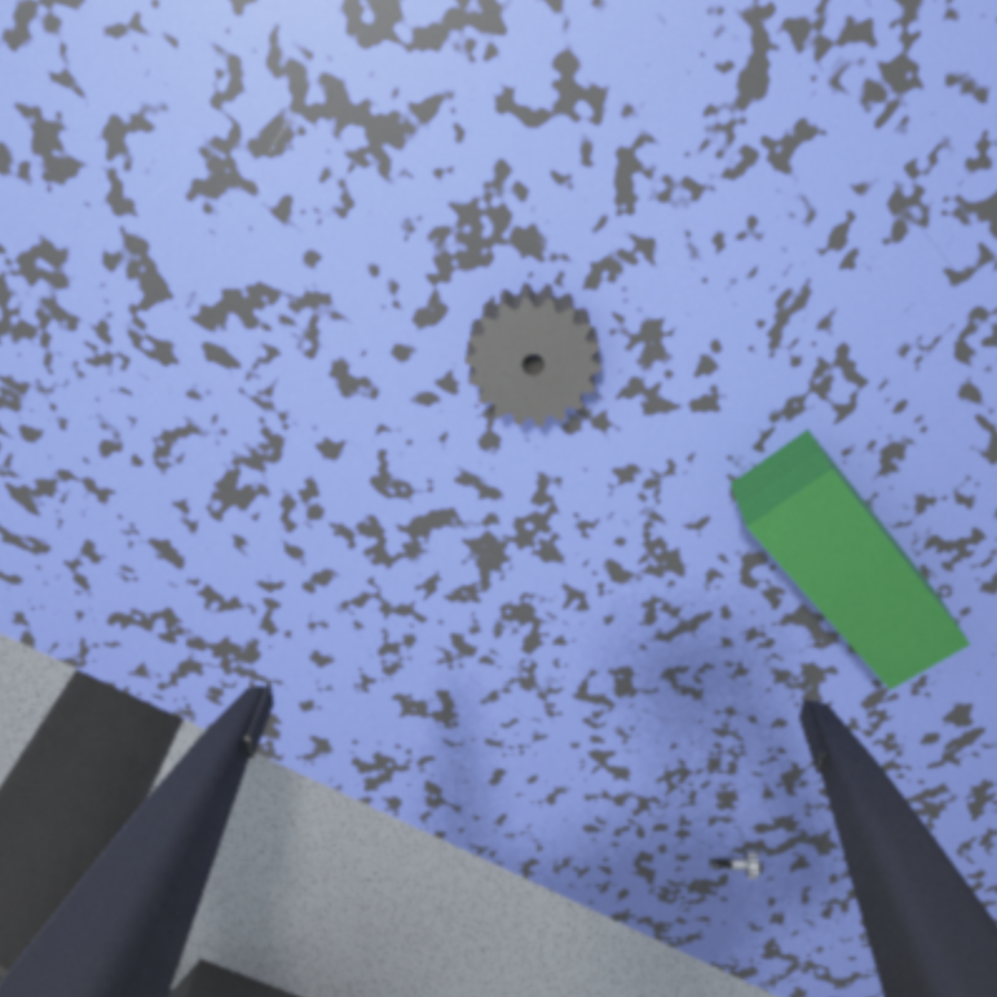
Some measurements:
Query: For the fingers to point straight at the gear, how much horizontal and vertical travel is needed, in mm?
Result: Left: 8 millimetres and up: 12 millimetres
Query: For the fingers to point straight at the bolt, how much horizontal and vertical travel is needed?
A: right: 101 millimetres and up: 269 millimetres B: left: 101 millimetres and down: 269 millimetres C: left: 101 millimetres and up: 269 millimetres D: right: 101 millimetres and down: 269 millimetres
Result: D
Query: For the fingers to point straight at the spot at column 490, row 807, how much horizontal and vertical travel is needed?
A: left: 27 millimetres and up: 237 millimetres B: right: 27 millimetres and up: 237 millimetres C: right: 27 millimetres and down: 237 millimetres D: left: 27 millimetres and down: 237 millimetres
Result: D
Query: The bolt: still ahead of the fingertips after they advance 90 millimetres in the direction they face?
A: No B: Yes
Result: B
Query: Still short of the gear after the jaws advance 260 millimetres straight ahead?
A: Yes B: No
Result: B
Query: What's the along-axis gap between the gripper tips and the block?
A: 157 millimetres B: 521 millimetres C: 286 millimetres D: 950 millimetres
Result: A
